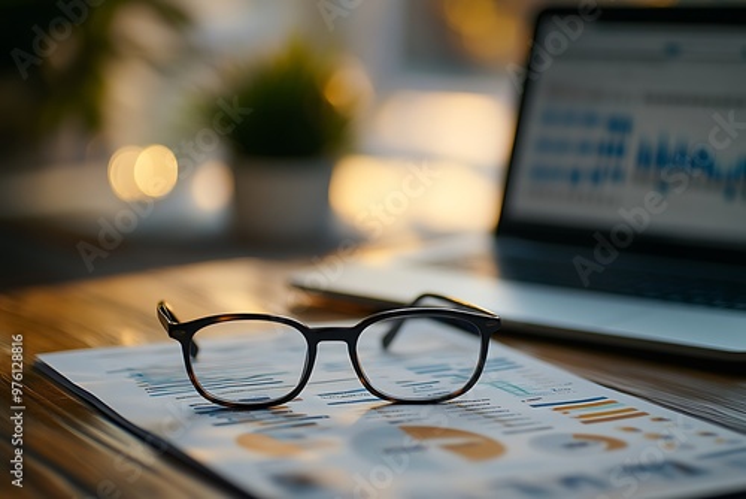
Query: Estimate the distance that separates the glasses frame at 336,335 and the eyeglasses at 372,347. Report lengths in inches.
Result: 3.6
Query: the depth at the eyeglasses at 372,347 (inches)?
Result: 33.9
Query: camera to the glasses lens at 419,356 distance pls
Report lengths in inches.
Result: 33.3
